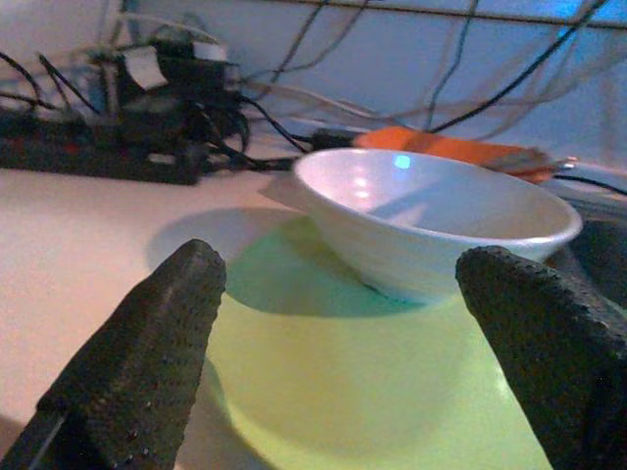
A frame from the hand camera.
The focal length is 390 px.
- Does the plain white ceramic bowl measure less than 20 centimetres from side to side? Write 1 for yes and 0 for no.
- 1
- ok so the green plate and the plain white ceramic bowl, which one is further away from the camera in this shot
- The plain white ceramic bowl
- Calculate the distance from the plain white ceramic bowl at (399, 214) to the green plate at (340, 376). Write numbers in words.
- Fourteen centimetres
